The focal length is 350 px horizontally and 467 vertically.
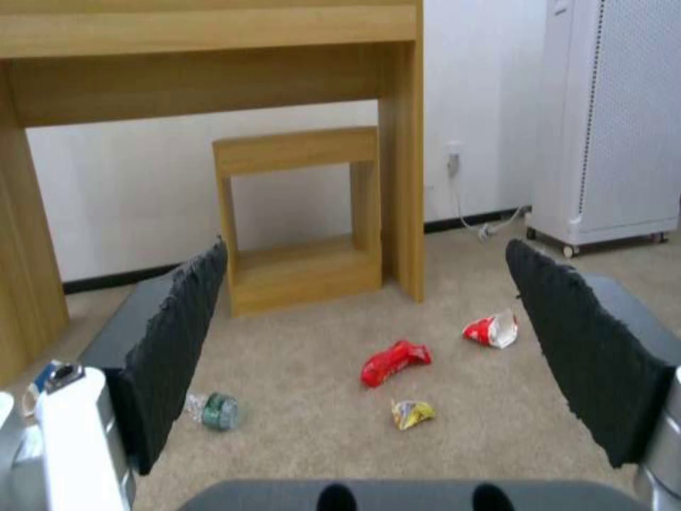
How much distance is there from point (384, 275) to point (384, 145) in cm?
41.2

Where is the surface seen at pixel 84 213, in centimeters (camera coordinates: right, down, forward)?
(-115.8, -14.0, 152.0)

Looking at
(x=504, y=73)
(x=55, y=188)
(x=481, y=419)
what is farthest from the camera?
(x=504, y=73)

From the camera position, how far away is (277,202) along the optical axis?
169.3 centimetres

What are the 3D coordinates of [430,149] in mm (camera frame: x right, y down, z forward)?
(489, -430, 1840)

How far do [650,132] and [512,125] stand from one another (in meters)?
0.628

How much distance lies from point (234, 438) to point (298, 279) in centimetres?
58.6

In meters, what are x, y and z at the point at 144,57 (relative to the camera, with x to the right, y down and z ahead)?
(-0.703, -0.529, 1.203)

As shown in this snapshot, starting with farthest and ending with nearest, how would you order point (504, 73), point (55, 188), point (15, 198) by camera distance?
point (504, 73) → point (55, 188) → point (15, 198)

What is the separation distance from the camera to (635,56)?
51.70 inches

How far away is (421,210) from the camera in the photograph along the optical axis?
1.194 meters

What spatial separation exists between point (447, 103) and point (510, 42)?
16.87 inches

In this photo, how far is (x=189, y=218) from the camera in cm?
162.6

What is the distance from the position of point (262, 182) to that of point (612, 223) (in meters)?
1.599

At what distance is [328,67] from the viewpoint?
1352mm

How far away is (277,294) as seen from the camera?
1.286m

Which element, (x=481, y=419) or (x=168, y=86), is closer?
(x=481, y=419)

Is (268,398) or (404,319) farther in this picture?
(404,319)

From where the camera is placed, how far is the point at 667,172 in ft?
4.765

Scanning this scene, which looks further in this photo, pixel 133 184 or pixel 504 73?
pixel 504 73

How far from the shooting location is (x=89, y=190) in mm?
1509

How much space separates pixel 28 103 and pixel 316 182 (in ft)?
3.650

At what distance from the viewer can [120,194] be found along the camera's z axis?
1.540 metres
